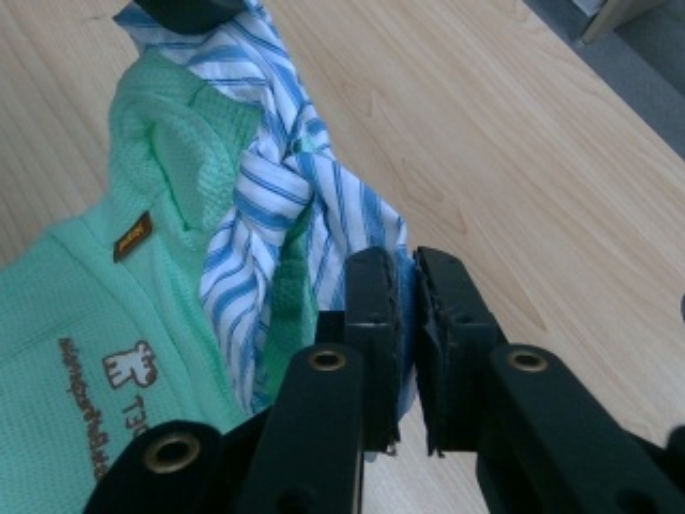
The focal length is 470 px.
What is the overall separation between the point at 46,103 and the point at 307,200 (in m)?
0.25

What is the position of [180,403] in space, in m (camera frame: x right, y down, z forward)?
(-0.074, 0.067, 0.215)

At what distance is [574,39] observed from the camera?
1.17 metres

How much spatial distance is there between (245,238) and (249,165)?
1.6 cm

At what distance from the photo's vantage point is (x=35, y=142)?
10.23 inches

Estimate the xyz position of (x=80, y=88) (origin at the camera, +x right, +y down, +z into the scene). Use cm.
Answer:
(-15.4, -9.9, 27.8)

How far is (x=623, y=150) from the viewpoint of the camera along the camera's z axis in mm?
320

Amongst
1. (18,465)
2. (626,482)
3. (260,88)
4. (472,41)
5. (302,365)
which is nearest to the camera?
(626,482)

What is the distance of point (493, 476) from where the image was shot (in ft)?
0.23

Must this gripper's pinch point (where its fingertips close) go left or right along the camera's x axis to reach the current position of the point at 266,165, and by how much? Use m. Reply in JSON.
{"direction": "left", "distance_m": 0.029}

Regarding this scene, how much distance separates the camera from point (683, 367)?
0.848ft

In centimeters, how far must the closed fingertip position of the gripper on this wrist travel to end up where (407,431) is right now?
13.8

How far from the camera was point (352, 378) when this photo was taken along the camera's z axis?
6.6 cm

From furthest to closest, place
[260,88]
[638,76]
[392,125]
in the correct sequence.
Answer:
[638,76], [392,125], [260,88]

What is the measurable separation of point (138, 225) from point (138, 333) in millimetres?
52

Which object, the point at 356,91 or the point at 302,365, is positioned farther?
the point at 356,91

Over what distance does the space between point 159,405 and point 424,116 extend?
0.23 meters

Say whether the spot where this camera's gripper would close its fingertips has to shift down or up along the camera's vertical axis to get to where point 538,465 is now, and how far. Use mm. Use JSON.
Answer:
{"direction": "down", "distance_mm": 17}

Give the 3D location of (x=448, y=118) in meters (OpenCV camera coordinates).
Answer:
(0.071, -0.092, 0.308)

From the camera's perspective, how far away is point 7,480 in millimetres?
196

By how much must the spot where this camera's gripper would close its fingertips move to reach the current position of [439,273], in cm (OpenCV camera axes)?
(0.6, -0.5, -2.1)

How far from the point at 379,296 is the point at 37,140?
0.854 ft

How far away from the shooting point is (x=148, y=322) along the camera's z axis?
22.7 centimetres

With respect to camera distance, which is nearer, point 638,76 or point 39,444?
point 39,444

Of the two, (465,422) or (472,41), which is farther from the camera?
(472,41)

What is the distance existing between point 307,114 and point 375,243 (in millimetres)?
37

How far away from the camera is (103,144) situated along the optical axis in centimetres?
26.5
